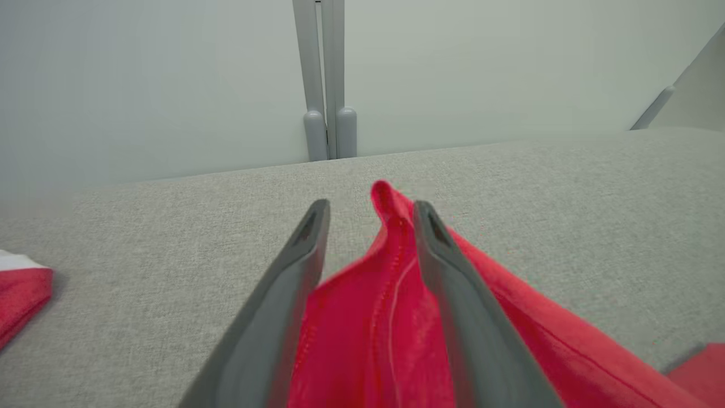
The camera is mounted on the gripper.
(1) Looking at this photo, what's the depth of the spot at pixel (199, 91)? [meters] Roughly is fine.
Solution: The depth is 0.46 m.
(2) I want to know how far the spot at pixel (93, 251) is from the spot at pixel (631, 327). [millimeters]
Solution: Somewhere around 365 mm.
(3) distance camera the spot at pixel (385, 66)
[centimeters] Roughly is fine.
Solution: Depth: 51 cm.
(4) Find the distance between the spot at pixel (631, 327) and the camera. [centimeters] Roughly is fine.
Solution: The camera is 16 cm from the spot at pixel (631, 327).
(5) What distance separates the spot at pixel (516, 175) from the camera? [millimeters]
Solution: The spot at pixel (516, 175) sits about 264 mm away.
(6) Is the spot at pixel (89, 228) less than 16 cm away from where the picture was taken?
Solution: no
